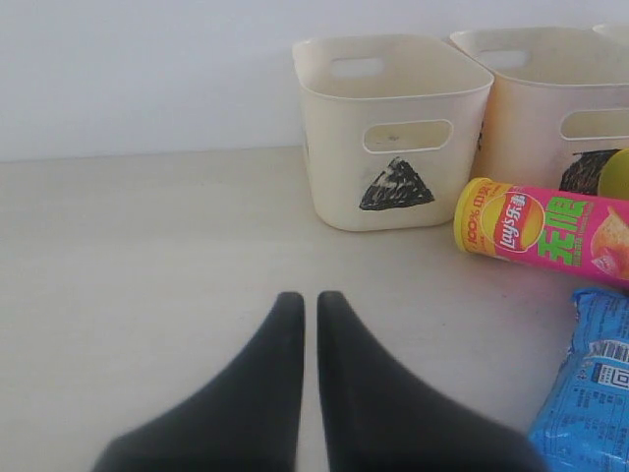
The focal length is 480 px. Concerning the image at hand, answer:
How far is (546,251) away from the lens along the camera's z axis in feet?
1.137

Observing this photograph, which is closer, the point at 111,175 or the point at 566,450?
the point at 566,450

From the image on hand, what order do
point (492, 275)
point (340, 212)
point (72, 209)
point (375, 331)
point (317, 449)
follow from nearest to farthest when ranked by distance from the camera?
point (317, 449) → point (375, 331) → point (492, 275) → point (340, 212) → point (72, 209)

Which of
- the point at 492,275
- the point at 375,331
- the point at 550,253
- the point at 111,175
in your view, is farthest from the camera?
the point at 111,175

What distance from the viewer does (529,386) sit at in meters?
0.328

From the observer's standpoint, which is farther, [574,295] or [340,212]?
[340,212]

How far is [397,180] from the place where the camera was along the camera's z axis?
45.3cm

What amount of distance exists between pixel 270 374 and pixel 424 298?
0.345 meters

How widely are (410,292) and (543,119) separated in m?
0.193

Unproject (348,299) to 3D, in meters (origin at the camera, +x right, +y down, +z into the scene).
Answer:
(0.030, 0.072, 0.406)

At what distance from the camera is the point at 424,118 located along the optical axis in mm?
414

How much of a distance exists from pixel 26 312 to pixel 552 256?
16.31 inches

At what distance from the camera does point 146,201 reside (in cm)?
56.3

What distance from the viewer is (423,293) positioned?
1.344 ft

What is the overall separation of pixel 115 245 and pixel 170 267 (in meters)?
0.077

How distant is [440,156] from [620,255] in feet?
0.566

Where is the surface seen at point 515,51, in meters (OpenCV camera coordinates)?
(0.261, -0.209, 0.629)

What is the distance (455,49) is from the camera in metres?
0.545

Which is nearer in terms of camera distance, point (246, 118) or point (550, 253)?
point (550, 253)

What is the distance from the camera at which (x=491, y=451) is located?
0.171 ft

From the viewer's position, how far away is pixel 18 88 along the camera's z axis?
621 mm

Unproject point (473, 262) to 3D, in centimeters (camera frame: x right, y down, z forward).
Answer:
(14.8, 4.4, 44.6)

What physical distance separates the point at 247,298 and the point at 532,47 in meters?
0.490
